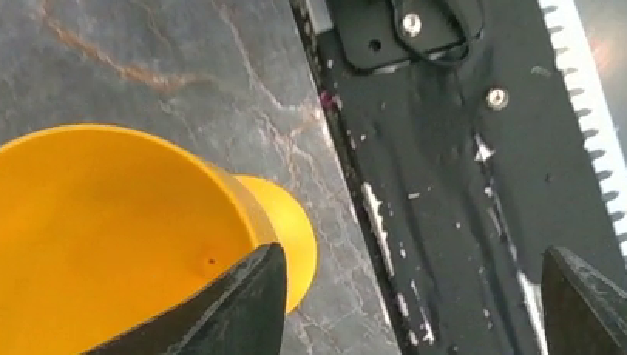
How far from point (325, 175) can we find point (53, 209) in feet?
0.498

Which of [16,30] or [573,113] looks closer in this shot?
[573,113]

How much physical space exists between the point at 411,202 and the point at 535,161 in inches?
2.53

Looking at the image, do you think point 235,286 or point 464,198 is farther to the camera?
point 464,198

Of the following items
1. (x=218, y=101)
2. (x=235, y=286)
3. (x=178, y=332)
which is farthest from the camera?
(x=218, y=101)

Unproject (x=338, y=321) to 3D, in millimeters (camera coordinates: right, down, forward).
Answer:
(13, 70, 325)

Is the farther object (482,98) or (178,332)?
(482,98)

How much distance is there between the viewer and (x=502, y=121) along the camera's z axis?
31.8cm

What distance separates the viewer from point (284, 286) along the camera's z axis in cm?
13.5

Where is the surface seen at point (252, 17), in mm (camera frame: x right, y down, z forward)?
(-28, -78, 338)

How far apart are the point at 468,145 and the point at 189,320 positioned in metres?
0.238

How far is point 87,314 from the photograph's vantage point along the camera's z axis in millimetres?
225

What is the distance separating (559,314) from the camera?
11.5cm

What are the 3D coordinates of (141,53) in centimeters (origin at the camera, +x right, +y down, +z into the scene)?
(-8.1, -6.0, 34.2)

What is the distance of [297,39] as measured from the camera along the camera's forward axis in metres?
0.335

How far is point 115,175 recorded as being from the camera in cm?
20.1

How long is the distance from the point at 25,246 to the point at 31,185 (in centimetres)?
2.2

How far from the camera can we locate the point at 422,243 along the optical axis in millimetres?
322

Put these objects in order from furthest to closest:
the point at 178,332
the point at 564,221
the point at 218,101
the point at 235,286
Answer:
1. the point at 218,101
2. the point at 564,221
3. the point at 235,286
4. the point at 178,332

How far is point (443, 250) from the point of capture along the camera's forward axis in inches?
12.60

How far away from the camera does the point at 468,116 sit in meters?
0.321

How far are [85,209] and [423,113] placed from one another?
172 millimetres

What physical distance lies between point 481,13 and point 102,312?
21.3cm
